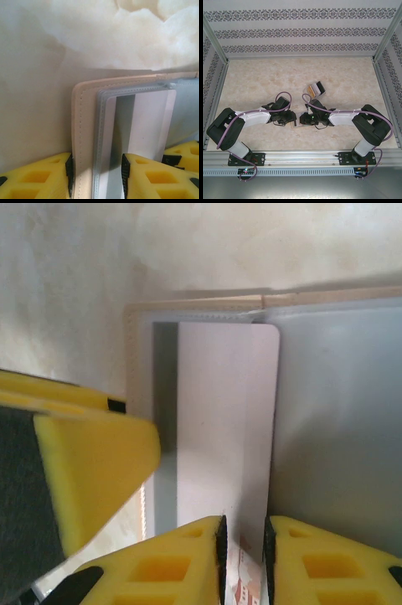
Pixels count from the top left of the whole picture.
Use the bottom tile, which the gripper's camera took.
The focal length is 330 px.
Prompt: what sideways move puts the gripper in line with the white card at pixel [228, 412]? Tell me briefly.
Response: From here, 0.2 inches to the left.

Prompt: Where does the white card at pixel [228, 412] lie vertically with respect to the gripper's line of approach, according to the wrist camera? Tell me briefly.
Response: 1.1 inches up relative to the gripper axis.

